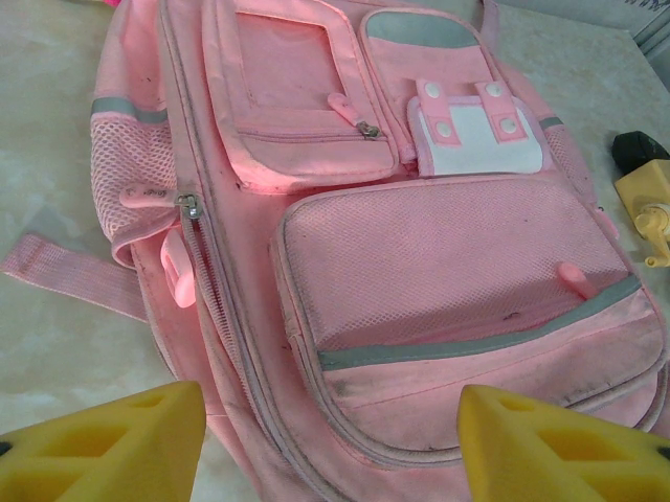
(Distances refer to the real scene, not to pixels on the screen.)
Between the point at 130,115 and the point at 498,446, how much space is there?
0.235m

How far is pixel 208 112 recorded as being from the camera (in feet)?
0.744

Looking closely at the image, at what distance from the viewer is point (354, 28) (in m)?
0.311

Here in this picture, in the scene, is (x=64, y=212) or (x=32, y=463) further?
(x=64, y=212)

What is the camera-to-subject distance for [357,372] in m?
0.181

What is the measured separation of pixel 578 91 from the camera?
529 mm

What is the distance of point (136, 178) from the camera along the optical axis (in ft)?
0.709

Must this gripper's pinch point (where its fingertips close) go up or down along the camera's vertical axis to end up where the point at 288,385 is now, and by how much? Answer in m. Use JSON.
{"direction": "down", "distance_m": 0.025}

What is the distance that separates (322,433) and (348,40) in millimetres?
264

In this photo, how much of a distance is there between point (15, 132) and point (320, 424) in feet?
0.841

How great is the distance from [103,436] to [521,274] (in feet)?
0.744

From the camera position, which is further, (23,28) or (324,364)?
(23,28)

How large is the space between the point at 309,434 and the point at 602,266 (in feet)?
0.684

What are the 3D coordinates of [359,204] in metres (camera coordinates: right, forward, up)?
(0.017, 0.226, 0.027)

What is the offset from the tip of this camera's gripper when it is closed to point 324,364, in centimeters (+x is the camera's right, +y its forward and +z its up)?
(-0.3, 8.5, -1.4)

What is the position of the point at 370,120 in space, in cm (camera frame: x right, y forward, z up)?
(2.7, 26.7, 8.7)

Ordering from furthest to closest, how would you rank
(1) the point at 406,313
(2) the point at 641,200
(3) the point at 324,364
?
(2) the point at 641,200 → (1) the point at 406,313 → (3) the point at 324,364

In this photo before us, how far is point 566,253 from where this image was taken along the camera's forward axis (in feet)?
0.840

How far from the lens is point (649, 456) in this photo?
0.062 m

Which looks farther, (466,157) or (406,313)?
(466,157)

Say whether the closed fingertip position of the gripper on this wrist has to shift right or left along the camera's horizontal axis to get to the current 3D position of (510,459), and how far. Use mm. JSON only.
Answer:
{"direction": "right", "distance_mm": 30}

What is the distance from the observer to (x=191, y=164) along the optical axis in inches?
8.27

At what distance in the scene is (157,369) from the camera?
0.230m

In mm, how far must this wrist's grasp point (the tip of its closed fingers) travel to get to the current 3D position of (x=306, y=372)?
90

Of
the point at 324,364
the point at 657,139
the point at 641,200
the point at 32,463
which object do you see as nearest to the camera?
the point at 32,463

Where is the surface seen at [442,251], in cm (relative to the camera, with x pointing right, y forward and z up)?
(6.4, 22.9, 0.2)

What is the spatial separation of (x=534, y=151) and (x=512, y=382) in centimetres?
18.5
